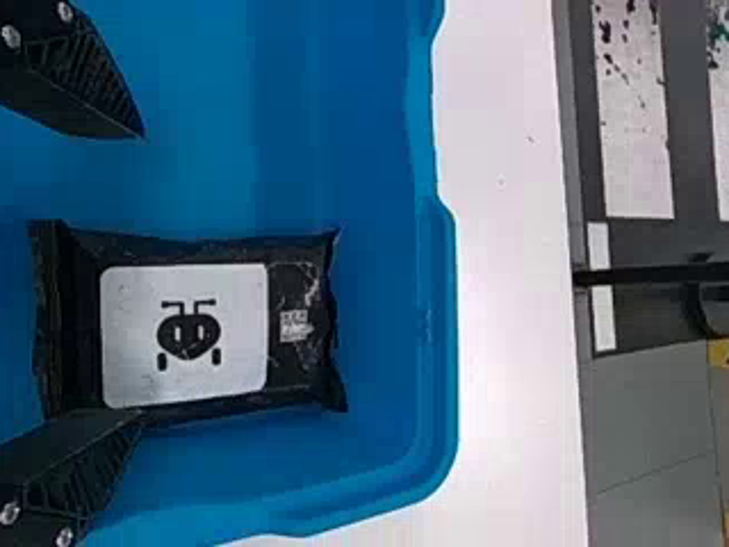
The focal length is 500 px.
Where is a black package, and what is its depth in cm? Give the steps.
Position in the image: (183, 395)
Endpoints: (37, 322), (333, 322)
Size in the image = 333 - 37 = 296 px
Real size ≈ 12.1 cm
Depth = focal length * real size / size in the image = 500 * 12.1 / 296 = 20.4 cm
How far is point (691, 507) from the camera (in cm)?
179.5
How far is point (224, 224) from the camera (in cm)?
24.2
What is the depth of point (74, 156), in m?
0.21
